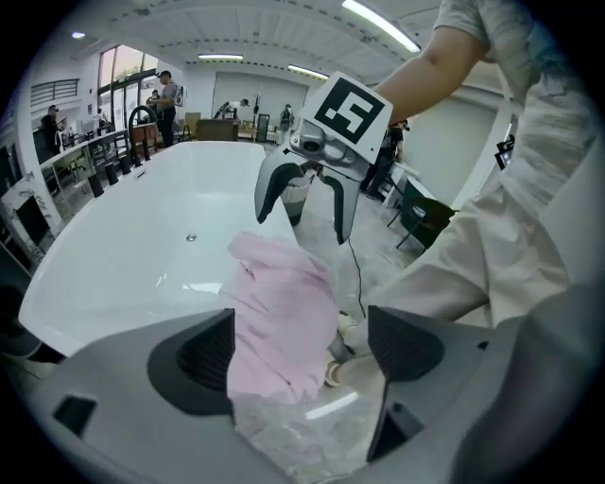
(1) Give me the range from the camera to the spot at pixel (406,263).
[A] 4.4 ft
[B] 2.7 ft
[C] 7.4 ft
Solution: [A] 4.4 ft
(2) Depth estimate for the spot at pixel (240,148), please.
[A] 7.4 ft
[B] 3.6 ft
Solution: [B] 3.6 ft
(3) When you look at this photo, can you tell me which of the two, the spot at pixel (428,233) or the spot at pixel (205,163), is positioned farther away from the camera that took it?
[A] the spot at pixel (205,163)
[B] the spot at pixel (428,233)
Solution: [B] the spot at pixel (428,233)
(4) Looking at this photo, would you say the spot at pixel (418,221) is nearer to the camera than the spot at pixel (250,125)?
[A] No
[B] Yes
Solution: [B] Yes
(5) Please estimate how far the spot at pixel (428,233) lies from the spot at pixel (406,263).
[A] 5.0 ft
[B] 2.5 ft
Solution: [B] 2.5 ft
